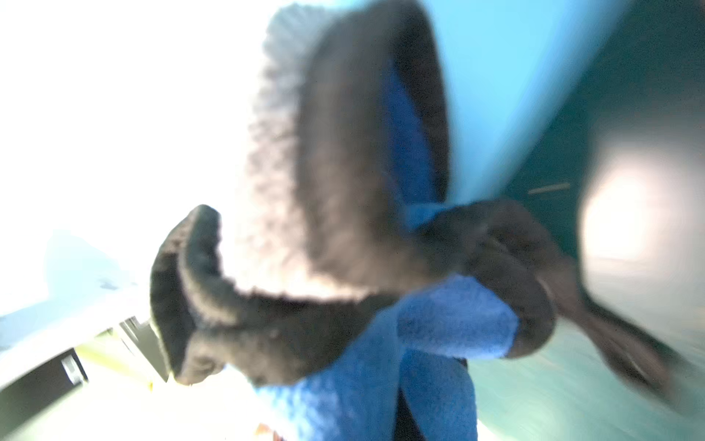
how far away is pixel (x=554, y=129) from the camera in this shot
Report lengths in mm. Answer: Around 89 millimetres
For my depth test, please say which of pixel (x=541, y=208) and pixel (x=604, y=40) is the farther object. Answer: Pixel (x=541, y=208)
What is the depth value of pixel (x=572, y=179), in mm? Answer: Around 93 millimetres
